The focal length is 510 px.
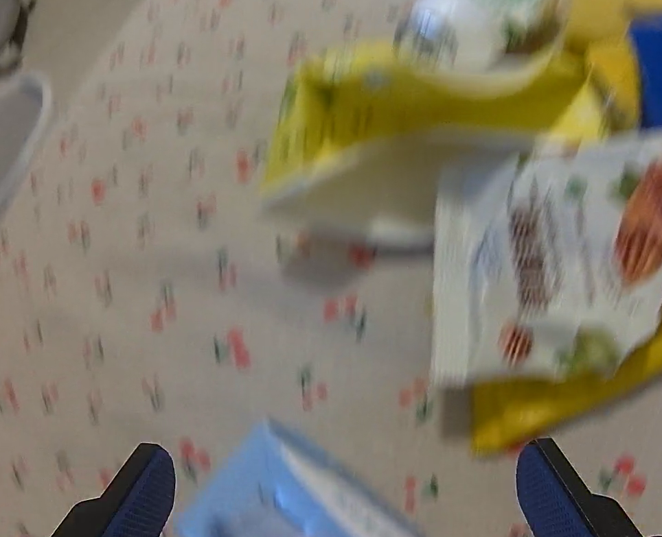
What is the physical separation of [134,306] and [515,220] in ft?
0.536

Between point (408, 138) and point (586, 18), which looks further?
point (586, 18)

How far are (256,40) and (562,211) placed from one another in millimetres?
210

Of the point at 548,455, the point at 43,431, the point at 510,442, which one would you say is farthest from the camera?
the point at 43,431

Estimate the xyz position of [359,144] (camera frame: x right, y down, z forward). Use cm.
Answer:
(0.9, -4.2, 16.8)

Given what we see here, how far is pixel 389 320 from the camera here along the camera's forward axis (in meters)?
0.190

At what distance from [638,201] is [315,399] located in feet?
0.438

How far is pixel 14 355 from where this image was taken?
229 millimetres

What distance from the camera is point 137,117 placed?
0.914ft

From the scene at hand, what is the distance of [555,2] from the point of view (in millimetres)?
210

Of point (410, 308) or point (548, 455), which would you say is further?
point (410, 308)

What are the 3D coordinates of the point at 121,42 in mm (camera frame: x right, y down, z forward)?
(-159, -173, 339)

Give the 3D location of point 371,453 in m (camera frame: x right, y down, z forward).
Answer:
(0.014, 0.065, 0.171)

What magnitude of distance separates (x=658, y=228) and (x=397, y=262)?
9.9 centimetres

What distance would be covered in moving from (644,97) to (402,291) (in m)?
0.123

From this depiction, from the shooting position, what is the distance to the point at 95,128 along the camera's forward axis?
28.9cm

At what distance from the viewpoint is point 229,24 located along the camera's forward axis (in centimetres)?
29.7

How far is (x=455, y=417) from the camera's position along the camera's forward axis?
0.558 ft

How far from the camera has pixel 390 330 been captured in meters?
0.189

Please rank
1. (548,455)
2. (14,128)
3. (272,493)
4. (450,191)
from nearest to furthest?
(548,455)
(272,493)
(450,191)
(14,128)

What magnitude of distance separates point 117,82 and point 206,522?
0.284 metres

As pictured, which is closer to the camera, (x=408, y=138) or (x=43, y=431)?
(x=408, y=138)

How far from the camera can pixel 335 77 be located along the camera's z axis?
0.158 m
